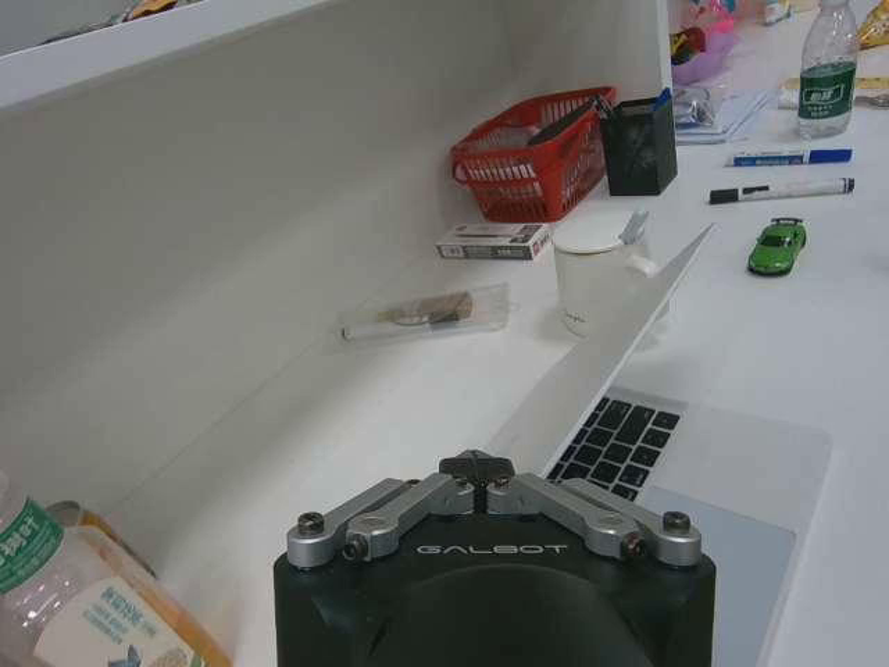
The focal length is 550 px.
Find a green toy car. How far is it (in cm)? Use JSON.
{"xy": [782, 239], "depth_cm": 53.1}
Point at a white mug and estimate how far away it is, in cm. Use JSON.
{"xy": [600, 270], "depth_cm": 47.8}
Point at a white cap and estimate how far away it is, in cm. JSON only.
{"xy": [591, 235], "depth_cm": 49.1}
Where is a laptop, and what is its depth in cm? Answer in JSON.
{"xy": [745, 473], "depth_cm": 35.1}
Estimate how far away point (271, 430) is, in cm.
55.7
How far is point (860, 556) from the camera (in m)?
0.301
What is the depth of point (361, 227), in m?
0.709
